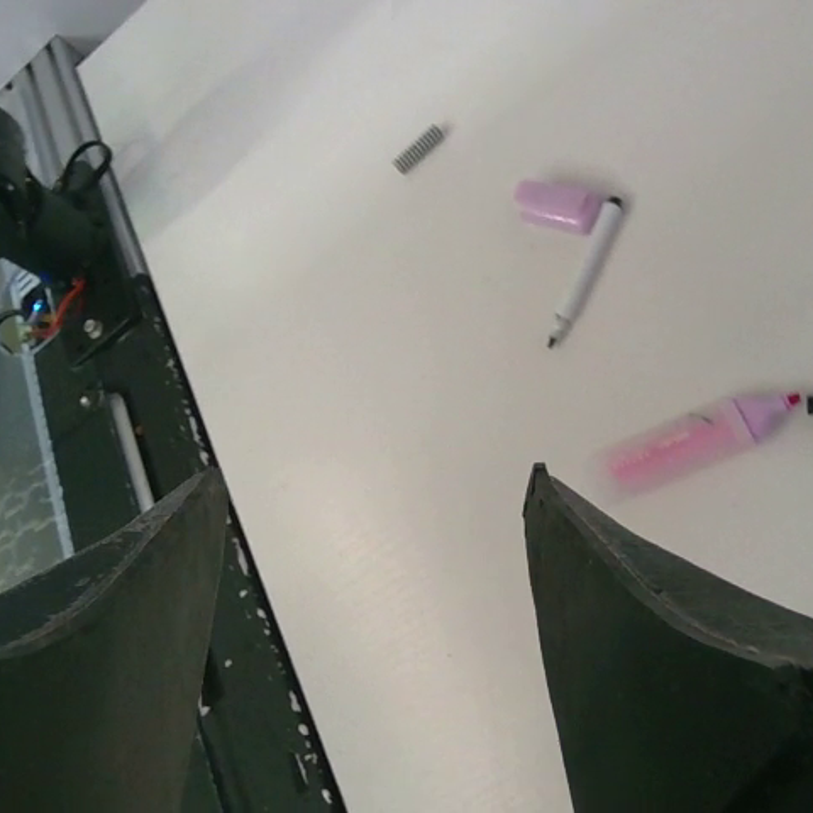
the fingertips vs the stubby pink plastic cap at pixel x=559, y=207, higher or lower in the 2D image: lower
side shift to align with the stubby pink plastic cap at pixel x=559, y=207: right: 9.6 cm
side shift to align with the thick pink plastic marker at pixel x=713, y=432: right: 14.8 cm
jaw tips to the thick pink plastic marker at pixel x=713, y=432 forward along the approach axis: 11.2 cm
